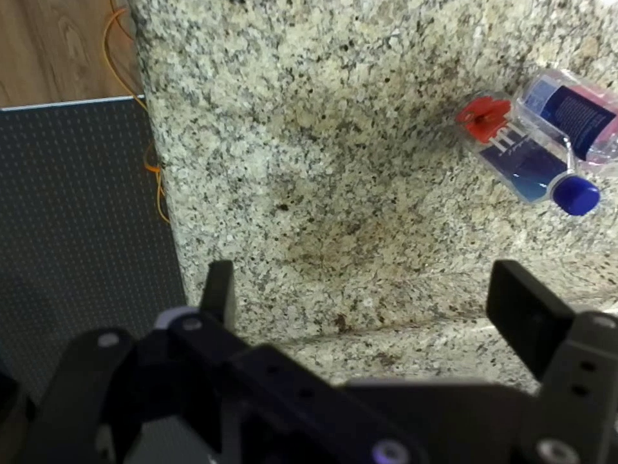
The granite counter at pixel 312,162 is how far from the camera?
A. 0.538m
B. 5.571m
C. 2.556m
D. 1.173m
A.
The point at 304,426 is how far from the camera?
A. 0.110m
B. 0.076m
B.
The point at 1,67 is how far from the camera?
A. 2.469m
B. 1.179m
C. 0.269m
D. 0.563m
B.
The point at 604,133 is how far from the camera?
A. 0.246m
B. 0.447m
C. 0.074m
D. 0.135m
B.
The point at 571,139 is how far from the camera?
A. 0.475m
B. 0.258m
A.
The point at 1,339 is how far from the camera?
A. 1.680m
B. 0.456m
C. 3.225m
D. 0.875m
A.
